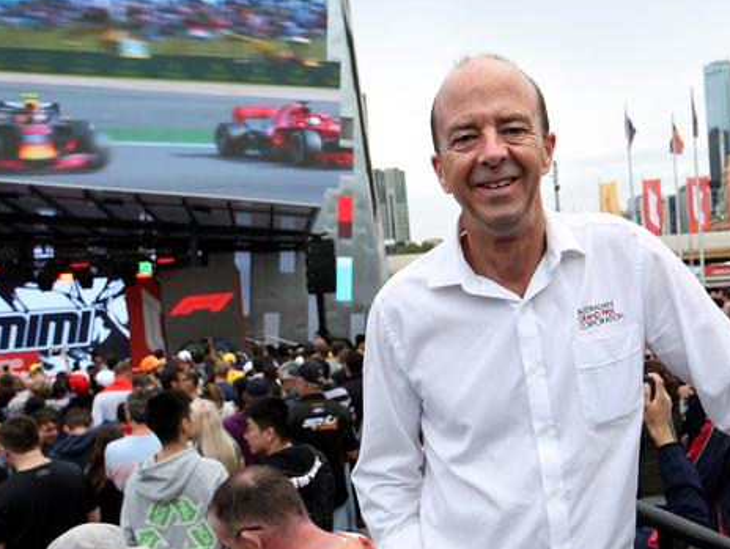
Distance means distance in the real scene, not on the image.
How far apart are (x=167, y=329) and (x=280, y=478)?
22.0m

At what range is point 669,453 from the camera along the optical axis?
2.37 meters

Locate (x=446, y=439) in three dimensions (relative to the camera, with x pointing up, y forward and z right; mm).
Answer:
(-361, 1673, 177)

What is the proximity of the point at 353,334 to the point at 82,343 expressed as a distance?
817 centimetres

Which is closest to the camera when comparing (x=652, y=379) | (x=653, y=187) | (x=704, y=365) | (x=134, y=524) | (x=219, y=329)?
(x=704, y=365)

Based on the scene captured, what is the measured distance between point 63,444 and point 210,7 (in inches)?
566

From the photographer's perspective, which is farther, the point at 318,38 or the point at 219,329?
the point at 219,329

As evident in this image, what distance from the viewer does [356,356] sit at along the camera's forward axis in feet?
28.8

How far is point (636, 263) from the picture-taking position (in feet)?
5.34

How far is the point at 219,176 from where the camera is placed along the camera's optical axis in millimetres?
17177

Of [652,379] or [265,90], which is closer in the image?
[652,379]

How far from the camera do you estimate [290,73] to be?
1820 centimetres

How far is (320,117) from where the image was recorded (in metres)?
18.2

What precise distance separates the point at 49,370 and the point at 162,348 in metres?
3.25

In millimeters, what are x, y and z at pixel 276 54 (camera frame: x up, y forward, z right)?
(5121, 18193, -2060)

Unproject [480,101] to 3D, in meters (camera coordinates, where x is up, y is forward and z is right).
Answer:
(0.37, 1.65, 0.25)

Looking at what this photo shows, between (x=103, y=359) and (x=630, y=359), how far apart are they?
58.2 ft

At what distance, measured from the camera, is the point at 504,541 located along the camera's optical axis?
5.18 ft

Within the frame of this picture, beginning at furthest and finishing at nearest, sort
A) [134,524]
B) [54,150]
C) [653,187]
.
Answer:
[653,187] > [54,150] > [134,524]

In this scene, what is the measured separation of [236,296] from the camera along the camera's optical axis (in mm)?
23421

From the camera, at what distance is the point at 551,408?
158cm

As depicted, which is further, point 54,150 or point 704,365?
point 54,150

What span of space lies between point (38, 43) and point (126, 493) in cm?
1550
